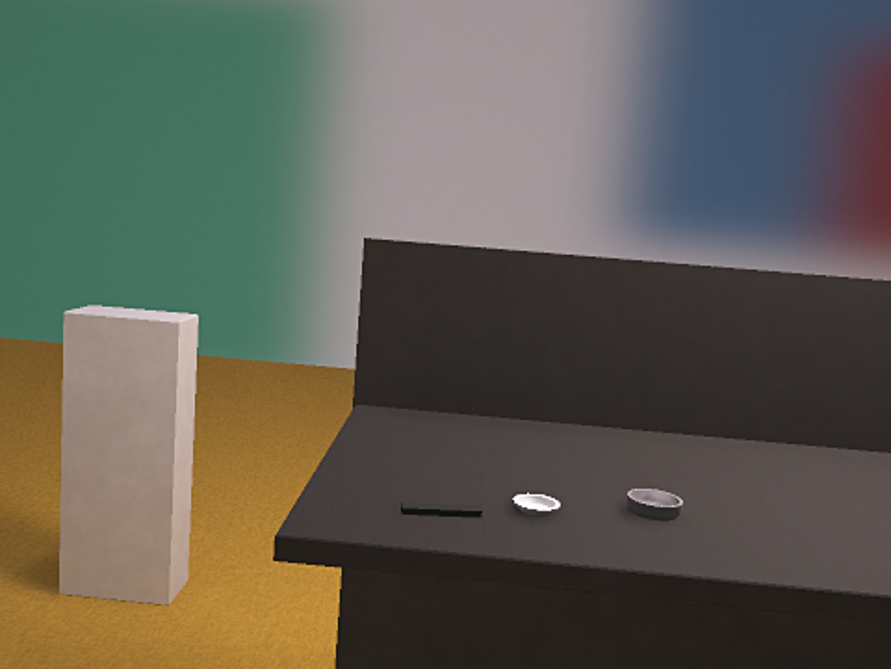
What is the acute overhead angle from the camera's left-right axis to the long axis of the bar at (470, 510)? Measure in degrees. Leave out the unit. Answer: 7
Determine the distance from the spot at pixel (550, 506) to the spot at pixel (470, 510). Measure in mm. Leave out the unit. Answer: 111
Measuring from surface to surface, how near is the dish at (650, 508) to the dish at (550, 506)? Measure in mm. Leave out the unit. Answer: 93
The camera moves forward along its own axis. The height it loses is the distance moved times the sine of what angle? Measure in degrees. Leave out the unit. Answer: 8
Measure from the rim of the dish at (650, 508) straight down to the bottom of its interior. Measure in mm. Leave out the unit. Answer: 14
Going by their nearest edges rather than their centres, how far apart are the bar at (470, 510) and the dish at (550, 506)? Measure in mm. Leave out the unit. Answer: 46
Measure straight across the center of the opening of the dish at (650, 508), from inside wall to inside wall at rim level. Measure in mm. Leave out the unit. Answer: 60
